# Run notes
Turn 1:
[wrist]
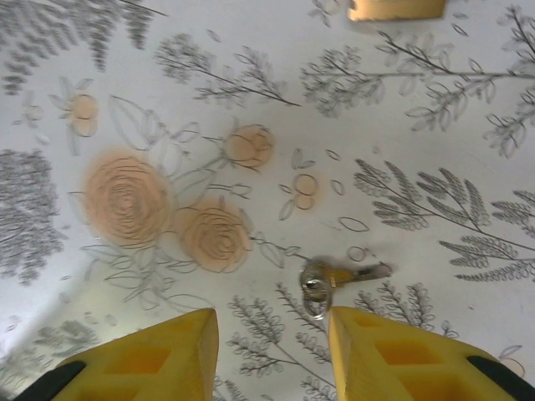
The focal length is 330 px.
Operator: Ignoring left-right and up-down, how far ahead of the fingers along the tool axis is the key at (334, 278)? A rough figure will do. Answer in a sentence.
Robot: Projected onto the approach axis, the distance from the fingertips to the key at (334, 278) comes to 31 mm.
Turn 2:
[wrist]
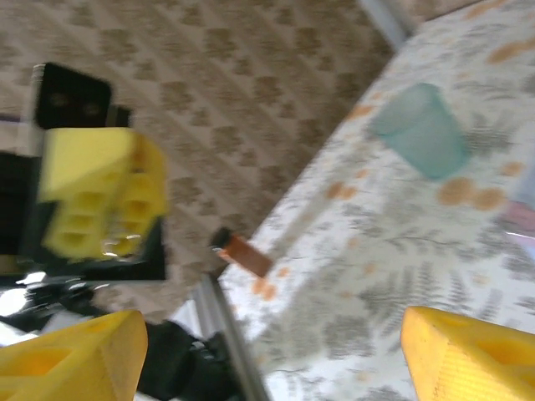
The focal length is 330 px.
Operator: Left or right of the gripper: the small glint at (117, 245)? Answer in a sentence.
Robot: Relative to the gripper, the small glint at (117, 245) is on the left.
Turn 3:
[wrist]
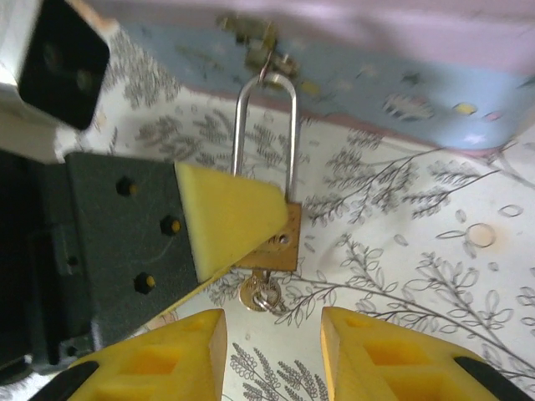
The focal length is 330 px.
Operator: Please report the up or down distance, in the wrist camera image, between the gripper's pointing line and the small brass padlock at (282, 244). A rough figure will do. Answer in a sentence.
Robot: To bring the jaws onto the small brass padlock at (282, 244) vertically in the wrist view, the gripper should travel 9 mm up.
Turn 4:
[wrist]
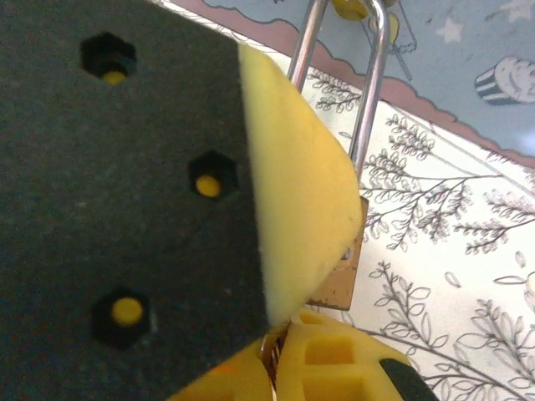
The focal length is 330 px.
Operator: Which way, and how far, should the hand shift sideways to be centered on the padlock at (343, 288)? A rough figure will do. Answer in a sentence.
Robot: The arm's lateral step to align the jaws with the padlock at (343, 288) is 14 mm to the right.
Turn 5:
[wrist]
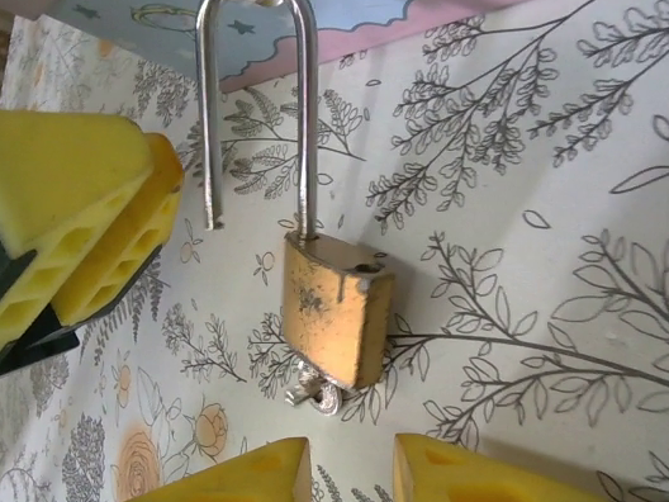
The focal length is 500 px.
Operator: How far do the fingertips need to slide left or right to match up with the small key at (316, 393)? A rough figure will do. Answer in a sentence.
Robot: Laterally, the small key at (316, 393) lies away from the gripper tips by 9 mm to the left.
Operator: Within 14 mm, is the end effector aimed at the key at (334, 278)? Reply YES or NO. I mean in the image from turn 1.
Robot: NO
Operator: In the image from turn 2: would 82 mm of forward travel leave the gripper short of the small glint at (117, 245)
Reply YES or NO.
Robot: NO
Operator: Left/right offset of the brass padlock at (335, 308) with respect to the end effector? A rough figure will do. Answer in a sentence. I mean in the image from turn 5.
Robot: Laterally, the brass padlock at (335, 308) lies away from the gripper tips by 4 mm to the left.
